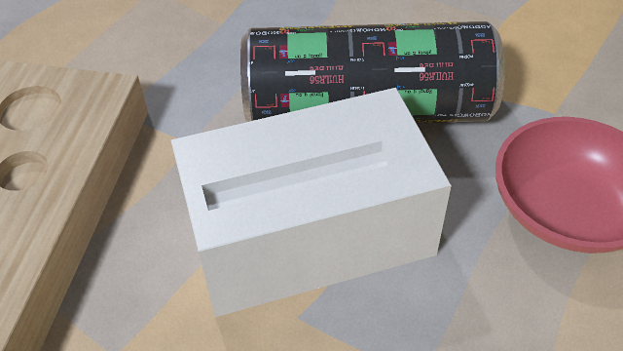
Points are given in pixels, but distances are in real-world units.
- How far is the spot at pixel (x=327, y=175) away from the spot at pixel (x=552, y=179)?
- 0.127 m
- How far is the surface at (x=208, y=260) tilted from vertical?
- 0 degrees
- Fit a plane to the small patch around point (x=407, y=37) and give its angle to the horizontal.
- 3 degrees
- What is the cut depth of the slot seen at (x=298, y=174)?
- 0.007 m
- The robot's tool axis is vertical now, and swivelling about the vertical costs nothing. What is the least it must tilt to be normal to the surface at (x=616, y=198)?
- 17 degrees
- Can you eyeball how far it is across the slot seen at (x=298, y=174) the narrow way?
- 0.014 m
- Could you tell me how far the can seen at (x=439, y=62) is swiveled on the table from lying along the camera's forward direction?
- 90 degrees
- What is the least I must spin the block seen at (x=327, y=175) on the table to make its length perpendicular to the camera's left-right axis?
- 74 degrees
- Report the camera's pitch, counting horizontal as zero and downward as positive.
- 50 degrees
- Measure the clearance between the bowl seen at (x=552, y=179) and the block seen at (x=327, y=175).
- 0.034 m
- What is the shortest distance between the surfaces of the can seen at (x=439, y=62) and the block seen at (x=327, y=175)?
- 0.012 m
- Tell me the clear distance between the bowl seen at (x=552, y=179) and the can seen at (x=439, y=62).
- 0.016 m
